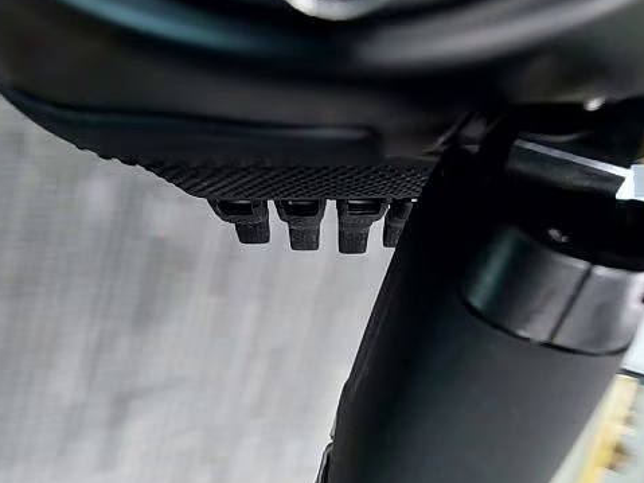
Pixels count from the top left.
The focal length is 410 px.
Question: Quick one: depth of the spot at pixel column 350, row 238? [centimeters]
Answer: 19.0 cm

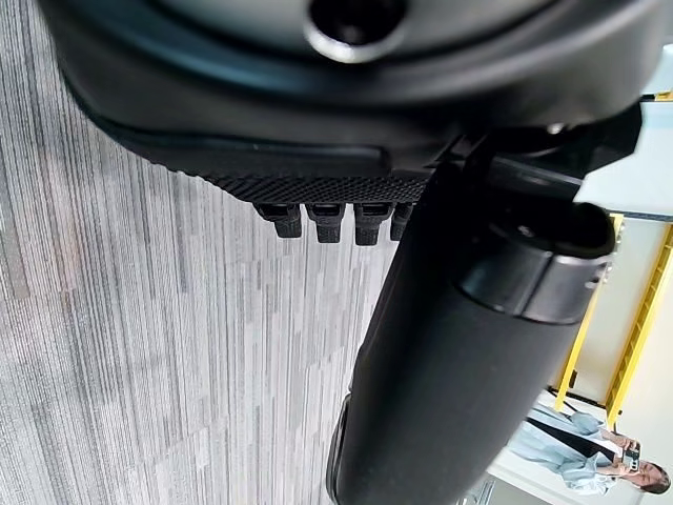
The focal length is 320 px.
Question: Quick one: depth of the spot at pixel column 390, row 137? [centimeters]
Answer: 5.5 cm

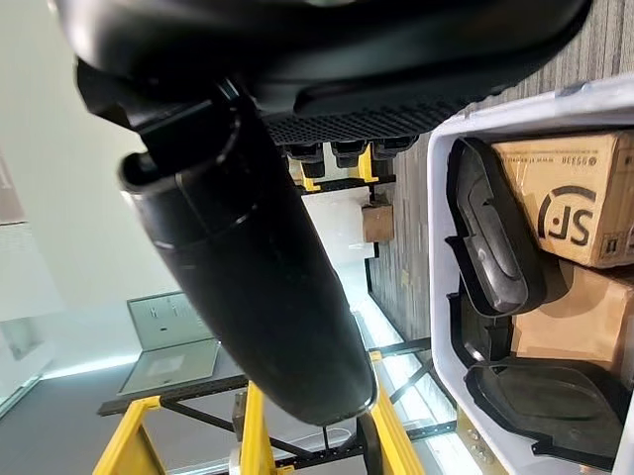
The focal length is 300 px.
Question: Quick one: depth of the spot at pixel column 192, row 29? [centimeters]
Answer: 4.5 cm

